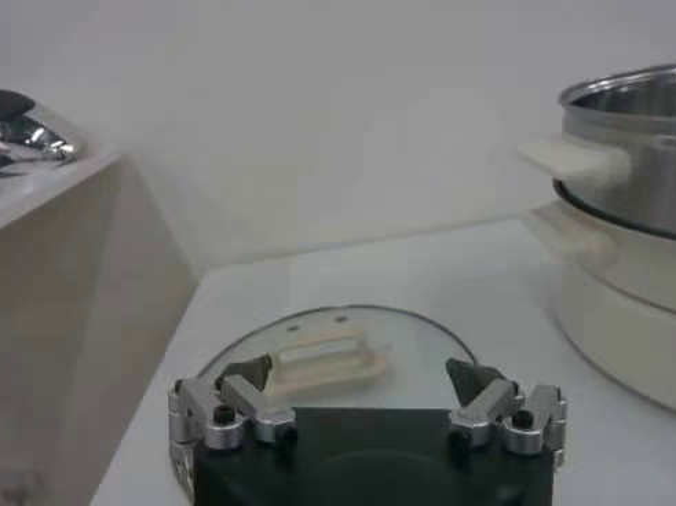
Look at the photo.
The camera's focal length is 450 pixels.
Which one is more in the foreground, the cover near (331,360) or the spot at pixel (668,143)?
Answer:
The spot at pixel (668,143)
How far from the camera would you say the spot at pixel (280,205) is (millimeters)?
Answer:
Around 684 mm
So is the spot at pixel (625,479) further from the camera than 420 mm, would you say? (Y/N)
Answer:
N
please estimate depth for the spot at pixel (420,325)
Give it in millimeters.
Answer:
Around 484 mm
